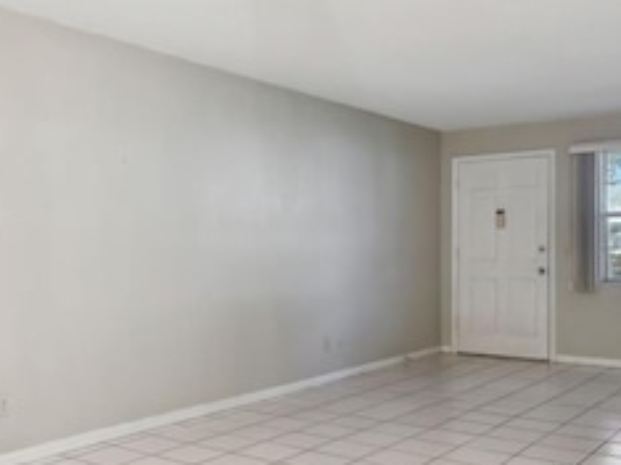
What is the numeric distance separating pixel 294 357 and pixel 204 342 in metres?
1.12

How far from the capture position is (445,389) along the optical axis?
20.4ft

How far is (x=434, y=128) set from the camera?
8200 millimetres

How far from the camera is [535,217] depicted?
7856 mm

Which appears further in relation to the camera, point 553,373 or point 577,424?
point 553,373

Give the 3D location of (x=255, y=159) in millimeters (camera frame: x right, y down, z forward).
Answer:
(-450, -553, 5746)

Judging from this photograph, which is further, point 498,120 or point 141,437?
point 498,120

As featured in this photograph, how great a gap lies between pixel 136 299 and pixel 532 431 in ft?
8.74

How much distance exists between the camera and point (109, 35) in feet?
14.8

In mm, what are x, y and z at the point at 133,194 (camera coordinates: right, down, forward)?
(-1151, -241, 4692)

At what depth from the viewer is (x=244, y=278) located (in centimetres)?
558

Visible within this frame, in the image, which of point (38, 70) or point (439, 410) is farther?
point (439, 410)

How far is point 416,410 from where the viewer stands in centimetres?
543

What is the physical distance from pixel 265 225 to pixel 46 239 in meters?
2.05

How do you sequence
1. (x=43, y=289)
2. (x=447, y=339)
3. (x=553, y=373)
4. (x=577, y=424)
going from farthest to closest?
(x=447, y=339) → (x=553, y=373) → (x=577, y=424) → (x=43, y=289)

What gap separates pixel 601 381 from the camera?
664 cm

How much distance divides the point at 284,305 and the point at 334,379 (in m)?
1.01

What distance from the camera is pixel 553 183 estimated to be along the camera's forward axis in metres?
7.73

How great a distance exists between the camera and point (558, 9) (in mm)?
4294

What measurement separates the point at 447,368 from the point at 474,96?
2566 mm

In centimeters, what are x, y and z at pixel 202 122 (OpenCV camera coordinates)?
(-79, -77, 526)

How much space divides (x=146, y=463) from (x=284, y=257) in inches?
93.6

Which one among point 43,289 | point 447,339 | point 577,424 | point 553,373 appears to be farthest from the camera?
point 447,339
